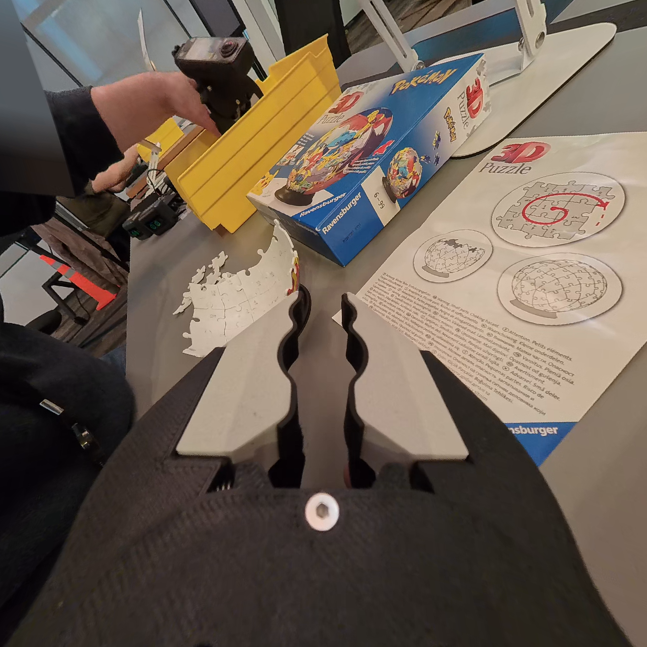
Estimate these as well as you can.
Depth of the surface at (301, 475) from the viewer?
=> About 16.6cm.
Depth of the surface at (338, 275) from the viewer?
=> About 25.0cm.
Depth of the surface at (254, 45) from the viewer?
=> About 365.3cm.
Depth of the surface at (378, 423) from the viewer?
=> About 7.0cm.
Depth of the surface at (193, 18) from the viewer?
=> About 350.9cm.
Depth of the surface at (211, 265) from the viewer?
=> About 40.9cm.
